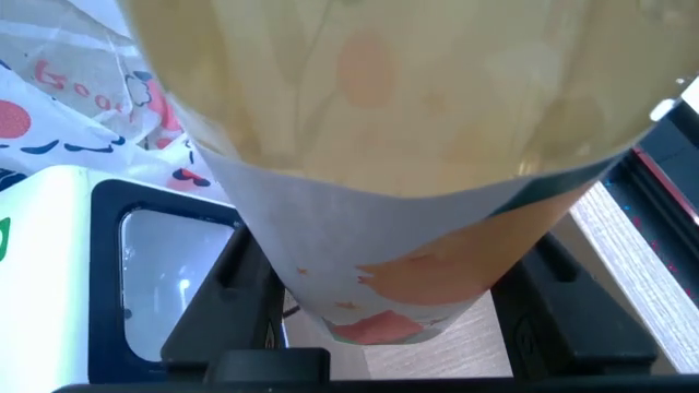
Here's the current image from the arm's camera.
From where the picture was taken, the surface at (107, 190) is about 14.0 cm away.
The surface at (193, 277) sits 15.8 cm from the camera.
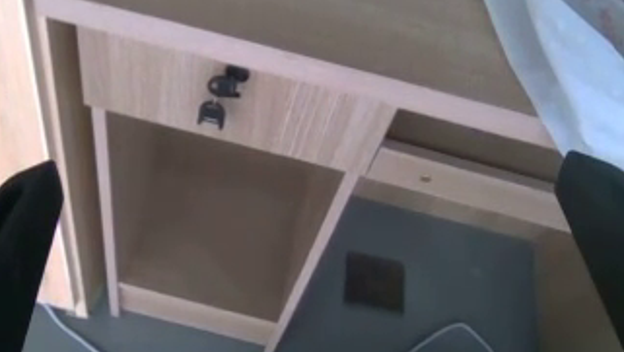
From where the picture was taken, the surface at (348, 65) is about 51.0 cm away.
The surface at (193, 121) sits 58.8 cm from the camera.
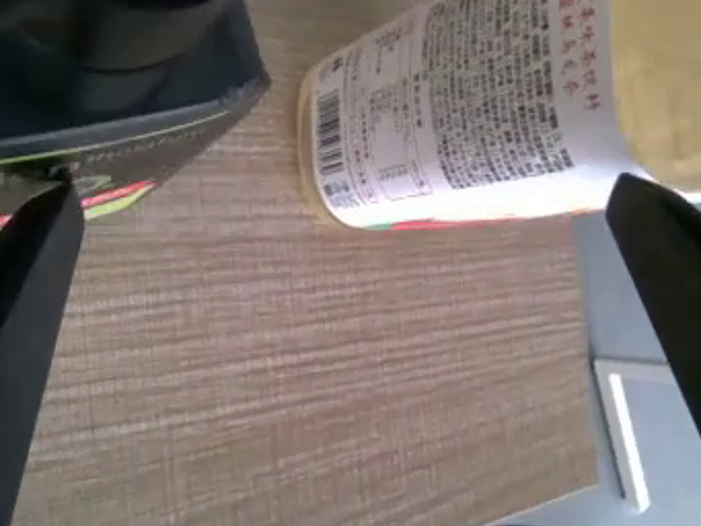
From where the picture was taken, the surface at (270, 243) is about 21.9 cm away.
The surface at (276, 261) sits 22.0 cm from the camera.
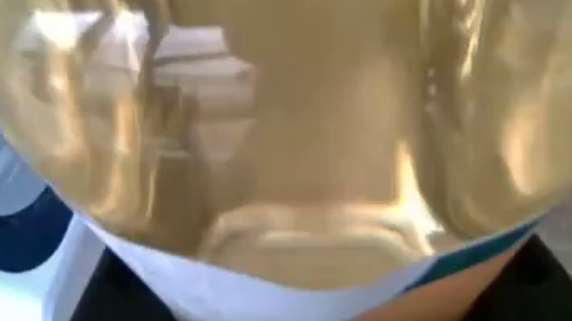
From where the picture was taken, the surface at (48, 304) is about 10.9 cm away.
The surface at (40, 203) sits 11.7 cm from the camera.
